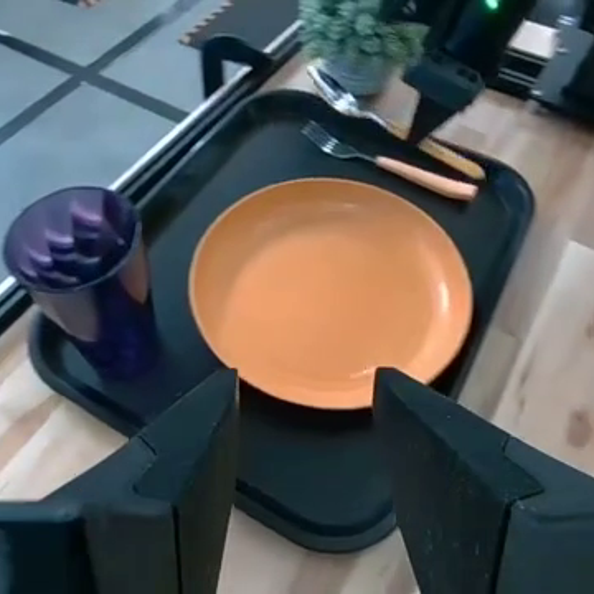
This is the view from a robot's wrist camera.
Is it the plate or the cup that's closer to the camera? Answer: cup
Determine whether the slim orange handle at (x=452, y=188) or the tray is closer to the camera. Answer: tray
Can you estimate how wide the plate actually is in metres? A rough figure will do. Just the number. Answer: 0.25
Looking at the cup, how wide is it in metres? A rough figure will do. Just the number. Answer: 0.08
